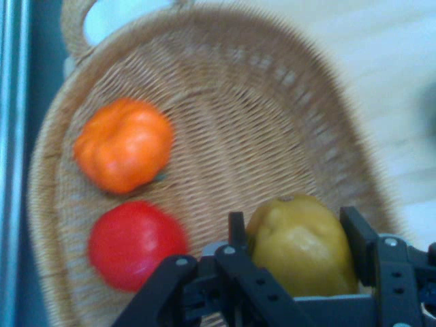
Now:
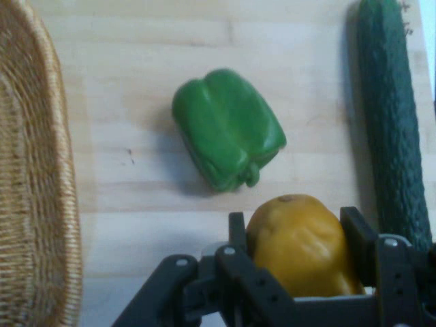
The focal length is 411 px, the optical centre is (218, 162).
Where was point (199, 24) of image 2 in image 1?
out of view
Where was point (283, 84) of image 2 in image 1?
out of view
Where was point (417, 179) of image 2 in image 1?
out of view
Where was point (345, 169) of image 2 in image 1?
out of view
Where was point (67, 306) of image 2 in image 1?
hidden
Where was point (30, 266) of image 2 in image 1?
hidden
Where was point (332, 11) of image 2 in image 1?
out of view
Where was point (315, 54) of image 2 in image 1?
out of view
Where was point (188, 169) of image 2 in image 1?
out of view
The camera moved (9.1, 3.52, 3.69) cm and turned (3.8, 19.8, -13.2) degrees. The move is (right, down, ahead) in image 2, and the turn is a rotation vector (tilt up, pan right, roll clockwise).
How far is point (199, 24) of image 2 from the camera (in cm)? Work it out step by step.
Match in image 1: out of view, so can't triangulate
Depth by eye ≈ 34.8 cm
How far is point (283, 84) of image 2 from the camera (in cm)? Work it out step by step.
Match in image 1: out of view, so can't triangulate
Depth by eye ≈ 34.8 cm
